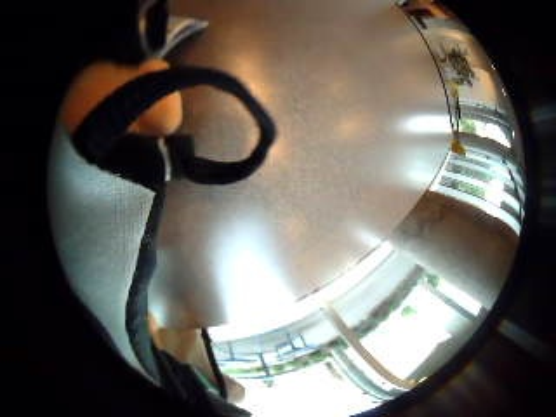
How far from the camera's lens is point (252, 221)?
0.13 m

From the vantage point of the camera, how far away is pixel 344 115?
118mm

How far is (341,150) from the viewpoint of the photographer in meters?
0.13

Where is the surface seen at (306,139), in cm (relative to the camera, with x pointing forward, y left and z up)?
(11.6, -2.3, 5.8)

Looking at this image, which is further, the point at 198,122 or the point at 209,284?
the point at 209,284

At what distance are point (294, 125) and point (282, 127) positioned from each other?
0.038 feet

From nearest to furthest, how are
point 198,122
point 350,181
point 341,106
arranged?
point 198,122 → point 341,106 → point 350,181

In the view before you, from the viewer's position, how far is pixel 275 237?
0.15 metres

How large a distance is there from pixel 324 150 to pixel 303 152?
0.081 ft

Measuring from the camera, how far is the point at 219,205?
113 mm

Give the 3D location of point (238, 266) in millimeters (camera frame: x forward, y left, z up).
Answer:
(153, 56, -85)

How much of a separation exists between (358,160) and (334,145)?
0.05 m

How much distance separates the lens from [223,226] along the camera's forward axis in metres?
0.12

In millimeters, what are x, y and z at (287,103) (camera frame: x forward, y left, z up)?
(97, -5, 85)

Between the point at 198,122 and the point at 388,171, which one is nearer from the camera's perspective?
the point at 198,122

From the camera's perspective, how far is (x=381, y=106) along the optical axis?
0.13 metres

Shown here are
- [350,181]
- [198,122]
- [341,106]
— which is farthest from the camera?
[350,181]

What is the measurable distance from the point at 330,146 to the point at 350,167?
1.64 inches

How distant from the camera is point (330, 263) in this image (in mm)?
229

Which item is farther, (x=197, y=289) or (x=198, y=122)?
(x=197, y=289)

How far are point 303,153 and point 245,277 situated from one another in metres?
0.17

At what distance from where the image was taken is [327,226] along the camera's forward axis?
17.7cm

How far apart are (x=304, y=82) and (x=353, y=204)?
0.545 ft
